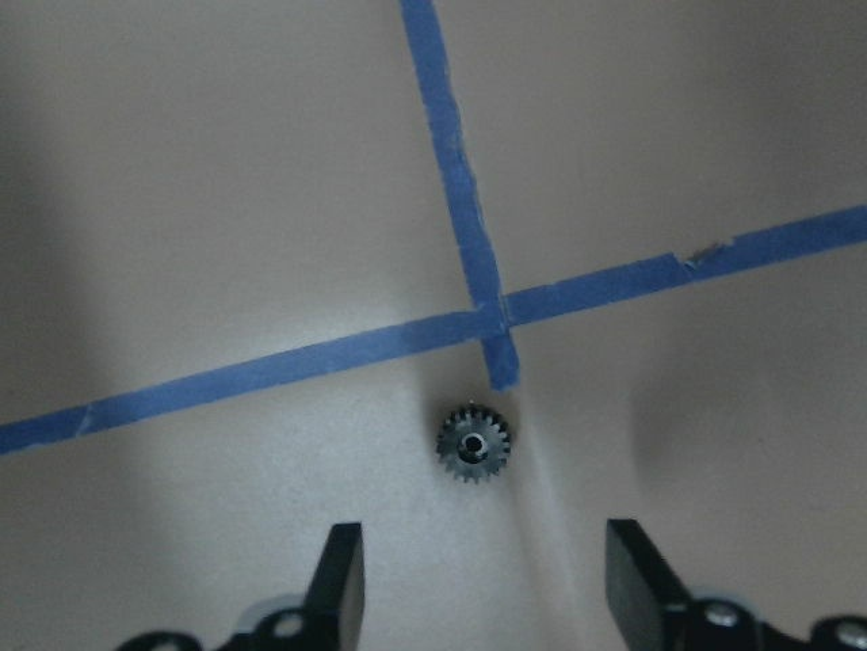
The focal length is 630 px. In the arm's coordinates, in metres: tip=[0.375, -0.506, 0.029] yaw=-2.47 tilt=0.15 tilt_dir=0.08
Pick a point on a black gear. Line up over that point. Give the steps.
Black gear: pixel (474, 444)
Going straight down, the gripper lands at: (489, 508)
Offset right in the image ~ -0.004 m
Offset up in the image ~ 0.021 m
Image right, in the arm's axes = (cos(yaw), sin(yaw)) = (cos(-2.47), sin(-2.47)) = (-0.783, -0.622)
Image up, in the arm's axes = (-sin(yaw), cos(yaw)) = (0.622, -0.783)
Move = offset right * image right + offset up * image up = -0.004 * (-0.783, -0.622) + 0.021 * (0.622, -0.783) = (0.016, -0.014) m
New position = tip + move = (0.375, -0.506) + (0.016, -0.014) = (0.391, -0.520) m
Distance to move = sqrt(0.016**2 + (-0.014)**2) = 0.021 m
Lined up to begin with (within 0.02 m)? 0.021 >= 0.02, so no
